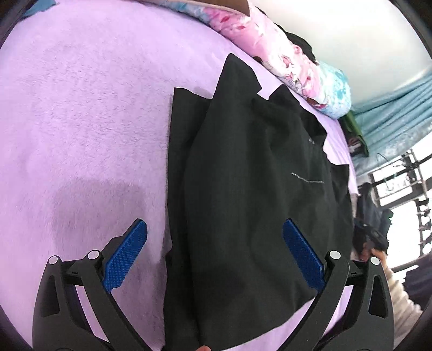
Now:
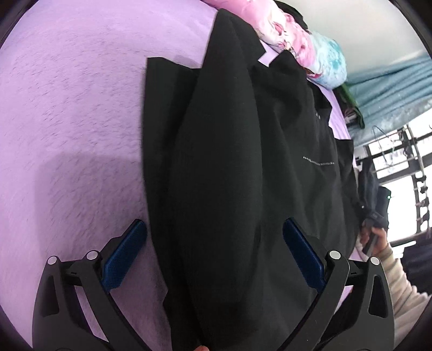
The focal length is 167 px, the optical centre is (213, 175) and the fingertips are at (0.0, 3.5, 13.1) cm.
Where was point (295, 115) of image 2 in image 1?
[284, 138]
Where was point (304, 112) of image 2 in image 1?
[292, 137]
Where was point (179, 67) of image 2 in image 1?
[197, 97]
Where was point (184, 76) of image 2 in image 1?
[200, 104]
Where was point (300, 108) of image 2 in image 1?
[288, 134]
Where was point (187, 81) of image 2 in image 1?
[202, 109]
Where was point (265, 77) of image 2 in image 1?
[261, 108]
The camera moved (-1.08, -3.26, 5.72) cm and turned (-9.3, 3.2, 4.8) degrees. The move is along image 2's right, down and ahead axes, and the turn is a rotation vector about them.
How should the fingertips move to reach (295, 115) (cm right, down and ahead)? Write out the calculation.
In image 1: (284, 138)
Lens distortion: too large to triangulate
Estimated depth ≈ 18.3 cm
Right of the camera ≈ 10.4 cm
Down from the camera ≈ -7.7 cm
From the fingertips = (right, down, depth) - fingertips = (10.4, -7.7, 18.3) - (0.0, 3.5, 13.1) = (10.4, -11.2, 5.2) cm
Would closing now pinch that exact spot? no
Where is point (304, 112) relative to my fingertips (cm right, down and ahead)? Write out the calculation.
In image 1: (292, 137)
Lens distortion: too large to triangulate
Estimated depth ≈ 18.4 cm
Right of the camera ≈ 11.9 cm
Down from the camera ≈ -8.2 cm
From the fingertips = (right, down, depth) - fingertips = (11.9, -8.2, 18.4) - (0.0, 3.5, 13.1) = (11.9, -11.7, 5.3) cm
Would closing now pinch that exact spot? no
